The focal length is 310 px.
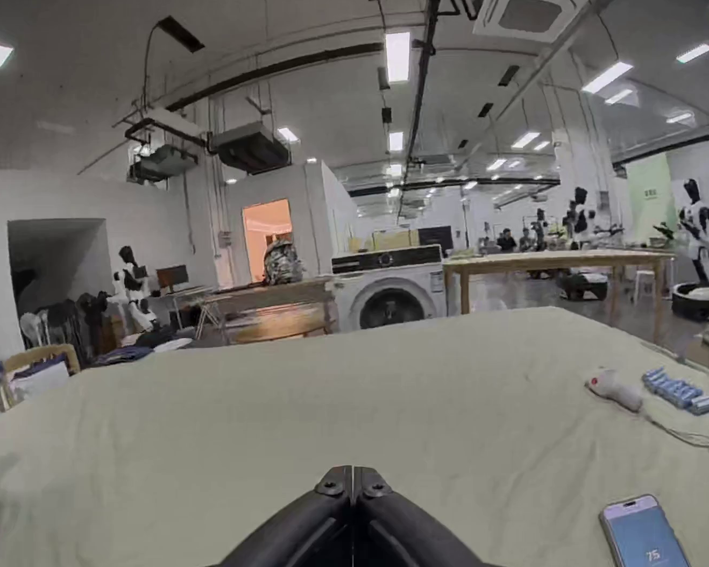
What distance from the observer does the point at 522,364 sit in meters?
0.586

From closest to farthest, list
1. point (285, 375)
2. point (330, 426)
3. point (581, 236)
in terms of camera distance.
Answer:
point (330, 426)
point (285, 375)
point (581, 236)

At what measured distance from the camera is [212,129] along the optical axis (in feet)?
18.740

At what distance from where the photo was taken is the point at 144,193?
5.135 meters

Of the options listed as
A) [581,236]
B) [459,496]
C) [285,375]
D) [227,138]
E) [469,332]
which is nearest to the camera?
[459,496]

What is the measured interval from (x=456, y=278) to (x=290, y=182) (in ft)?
18.878

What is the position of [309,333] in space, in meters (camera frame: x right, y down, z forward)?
(-0.280, 0.309, 1.870)

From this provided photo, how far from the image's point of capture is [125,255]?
10.968 ft

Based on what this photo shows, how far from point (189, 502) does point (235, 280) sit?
272.58 inches

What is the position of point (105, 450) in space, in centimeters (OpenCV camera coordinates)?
(-49.3, 30.1, 40.1)

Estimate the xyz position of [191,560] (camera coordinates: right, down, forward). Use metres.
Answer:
(-0.176, 0.283, 0.198)

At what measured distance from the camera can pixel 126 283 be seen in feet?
10.822

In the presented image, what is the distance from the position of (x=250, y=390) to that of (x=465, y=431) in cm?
49.1

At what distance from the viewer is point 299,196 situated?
6580mm

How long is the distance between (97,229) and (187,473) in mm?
5810

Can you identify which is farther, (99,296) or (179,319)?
(179,319)

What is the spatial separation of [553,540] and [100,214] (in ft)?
20.087

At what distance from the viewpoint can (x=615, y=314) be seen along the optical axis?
204.2cm

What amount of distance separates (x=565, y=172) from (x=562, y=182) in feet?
0.712

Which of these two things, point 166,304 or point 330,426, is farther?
point 166,304

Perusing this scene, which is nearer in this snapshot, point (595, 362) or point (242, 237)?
point (595, 362)

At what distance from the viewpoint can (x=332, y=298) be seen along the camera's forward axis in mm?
1689

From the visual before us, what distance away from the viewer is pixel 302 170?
21.427 ft
